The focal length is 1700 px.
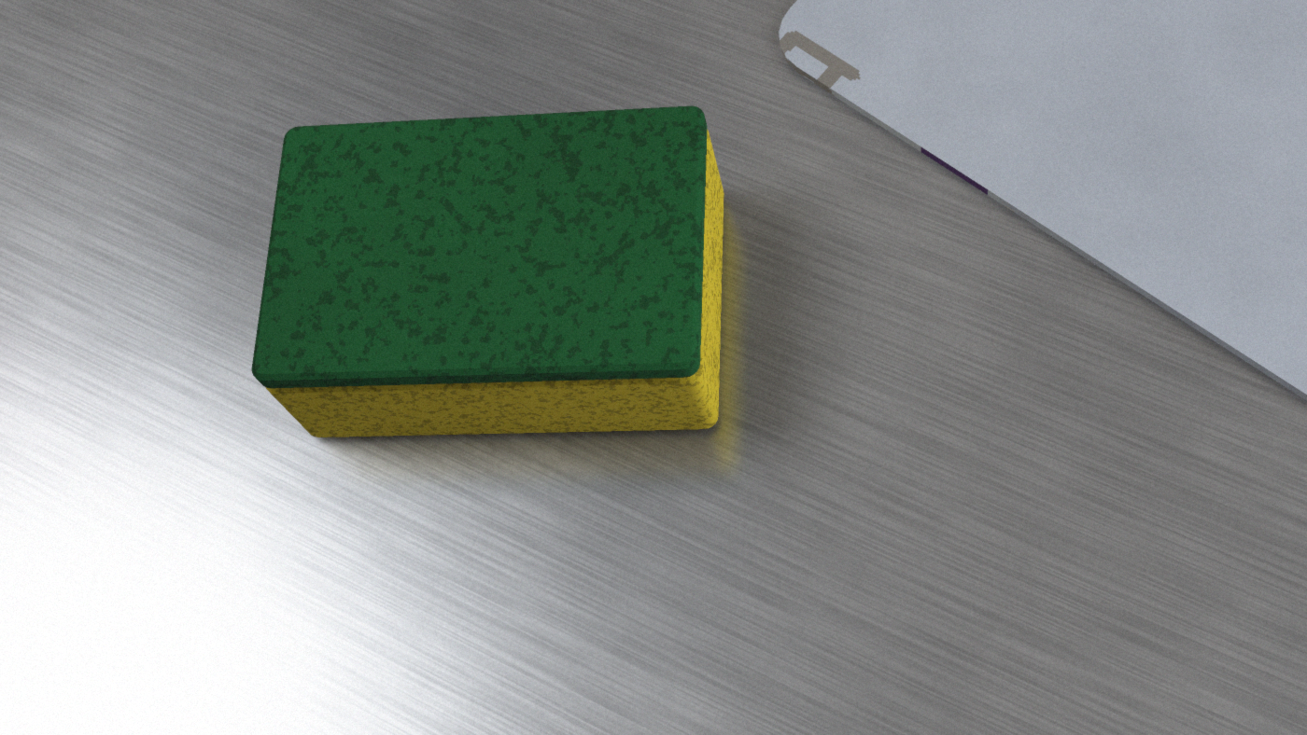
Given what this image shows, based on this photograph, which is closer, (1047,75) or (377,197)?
(377,197)

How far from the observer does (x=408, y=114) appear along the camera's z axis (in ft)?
1.306

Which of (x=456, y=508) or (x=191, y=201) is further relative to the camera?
(x=191, y=201)

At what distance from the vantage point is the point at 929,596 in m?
0.334

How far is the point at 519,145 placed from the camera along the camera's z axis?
0.348 metres

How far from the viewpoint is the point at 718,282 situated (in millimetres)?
360

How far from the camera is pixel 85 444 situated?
0.378 metres

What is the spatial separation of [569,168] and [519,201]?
0.012m

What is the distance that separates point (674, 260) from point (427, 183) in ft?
0.182

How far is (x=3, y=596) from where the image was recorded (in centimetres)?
36.6

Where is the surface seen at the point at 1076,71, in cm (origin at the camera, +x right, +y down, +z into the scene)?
(9.2, -6.5, 37.2)

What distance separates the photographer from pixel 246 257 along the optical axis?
390mm

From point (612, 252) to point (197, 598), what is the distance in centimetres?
11.6

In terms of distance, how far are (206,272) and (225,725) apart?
10.5 cm

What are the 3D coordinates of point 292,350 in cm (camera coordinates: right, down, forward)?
(-7.2, -0.3, 33.8)

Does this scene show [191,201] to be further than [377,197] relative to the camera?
Yes

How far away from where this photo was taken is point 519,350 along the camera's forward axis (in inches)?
13.00
